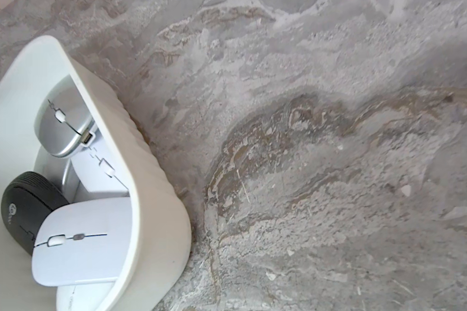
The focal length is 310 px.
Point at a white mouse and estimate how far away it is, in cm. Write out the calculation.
Position in the image: (82, 242)
Edge pixels: (78, 202), (85, 283)
Span in pixels = √((85 - 78)² + (283 - 202)²) = 81 px
Actual span ≈ 6.0 cm
Distance from the camera = focal length × actual span / span in pixels = 310 × 6.0 / 81 = 23.0 cm
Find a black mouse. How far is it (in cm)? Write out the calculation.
Position in the image: (33, 197)
Edge pixels: (10, 233), (48, 181)
Span in pixels = √((48 - 10)² + (233 - 181)²) = 64 px
Actual span ≈ 5.4 cm
Distance from the camera = focal length × actual span / span in pixels = 310 × 5.4 / 64 = 26.2 cm
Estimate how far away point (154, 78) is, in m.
0.297
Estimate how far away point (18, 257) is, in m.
0.281
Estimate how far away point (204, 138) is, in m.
0.253
